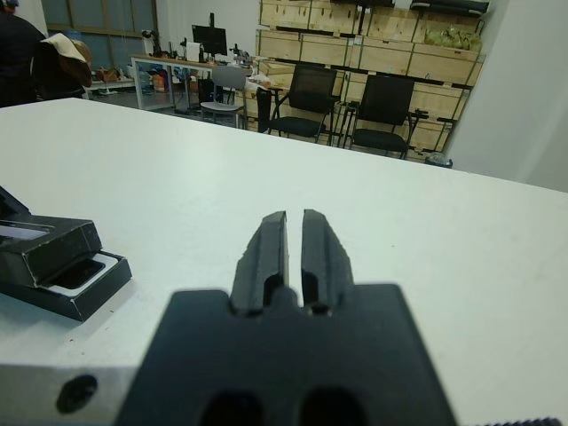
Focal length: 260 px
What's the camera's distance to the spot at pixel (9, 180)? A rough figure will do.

34 centimetres

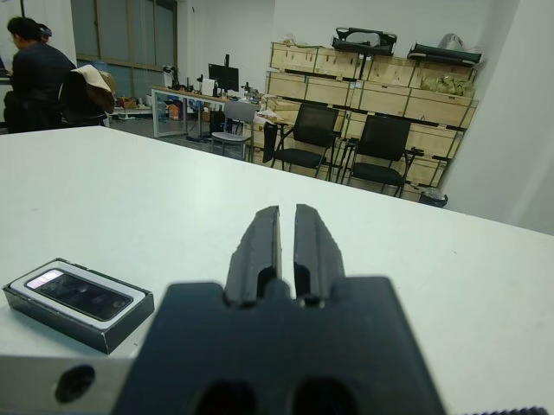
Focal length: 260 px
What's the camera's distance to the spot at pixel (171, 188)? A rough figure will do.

49 centimetres

